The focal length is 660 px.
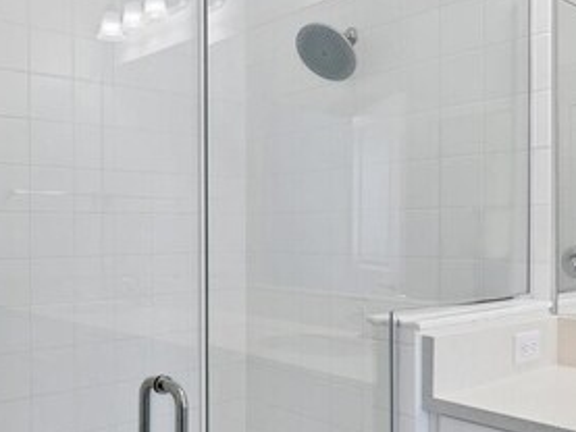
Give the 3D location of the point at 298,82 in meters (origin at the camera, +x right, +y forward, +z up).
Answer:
(0.02, 1.47, 0.29)

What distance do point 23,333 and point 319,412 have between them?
36.2 inches

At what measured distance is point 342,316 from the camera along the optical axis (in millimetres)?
1456

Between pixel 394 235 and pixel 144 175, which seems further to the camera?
pixel 144 175

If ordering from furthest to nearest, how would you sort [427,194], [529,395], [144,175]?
1. [144,175]
2. [427,194]
3. [529,395]

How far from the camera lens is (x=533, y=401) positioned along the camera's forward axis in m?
1.35

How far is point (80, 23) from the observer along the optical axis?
192cm

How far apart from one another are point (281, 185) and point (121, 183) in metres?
0.70

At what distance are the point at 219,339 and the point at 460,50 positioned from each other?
1.01 m

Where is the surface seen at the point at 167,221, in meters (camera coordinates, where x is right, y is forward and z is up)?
(-0.36, 1.96, -0.02)

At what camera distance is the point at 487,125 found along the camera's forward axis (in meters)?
1.83

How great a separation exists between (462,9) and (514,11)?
18cm

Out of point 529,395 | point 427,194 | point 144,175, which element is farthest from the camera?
point 144,175

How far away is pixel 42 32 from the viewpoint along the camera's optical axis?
1.86 meters

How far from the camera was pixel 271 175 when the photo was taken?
1417 mm

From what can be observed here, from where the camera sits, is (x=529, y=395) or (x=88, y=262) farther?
(x=88, y=262)

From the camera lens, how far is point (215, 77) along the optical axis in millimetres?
1430

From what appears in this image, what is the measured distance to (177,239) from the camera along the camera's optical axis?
196cm

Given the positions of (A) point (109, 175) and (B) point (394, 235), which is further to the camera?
(A) point (109, 175)

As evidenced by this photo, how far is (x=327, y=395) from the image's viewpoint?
143 centimetres

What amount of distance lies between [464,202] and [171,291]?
2.82 ft

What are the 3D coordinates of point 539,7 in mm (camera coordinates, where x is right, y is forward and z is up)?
(687, 1852, 568)

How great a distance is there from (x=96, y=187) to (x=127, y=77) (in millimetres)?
339
